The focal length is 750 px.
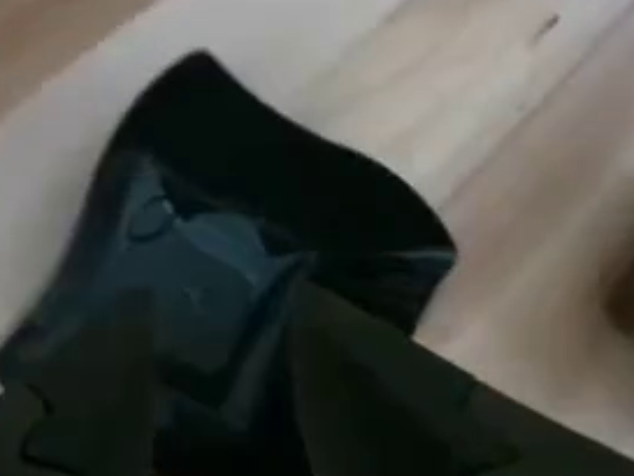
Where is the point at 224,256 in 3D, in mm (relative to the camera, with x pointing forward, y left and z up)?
(165, 21, -4)

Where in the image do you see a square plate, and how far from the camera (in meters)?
(303, 221), 0.172 meters

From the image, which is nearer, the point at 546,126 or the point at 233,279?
the point at 233,279

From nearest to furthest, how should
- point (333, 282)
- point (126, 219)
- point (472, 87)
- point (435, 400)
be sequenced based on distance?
point (435, 400) < point (126, 219) < point (333, 282) < point (472, 87)

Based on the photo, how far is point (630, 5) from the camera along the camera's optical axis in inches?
10.96

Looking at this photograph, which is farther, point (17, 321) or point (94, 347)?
point (17, 321)

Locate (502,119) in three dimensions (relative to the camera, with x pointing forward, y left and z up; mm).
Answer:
(249, -56, 37)

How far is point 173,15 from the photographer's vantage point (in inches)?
7.70

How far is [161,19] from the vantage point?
0.637ft

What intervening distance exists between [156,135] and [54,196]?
38mm

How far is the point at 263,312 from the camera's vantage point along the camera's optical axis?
0.553ft

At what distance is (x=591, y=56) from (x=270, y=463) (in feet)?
0.58

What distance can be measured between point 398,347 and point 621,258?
0.20 metres

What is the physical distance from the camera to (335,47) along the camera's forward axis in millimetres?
220

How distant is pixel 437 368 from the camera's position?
0.08 m

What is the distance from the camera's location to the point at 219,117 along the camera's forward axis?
6.49 inches

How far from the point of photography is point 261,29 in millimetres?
209
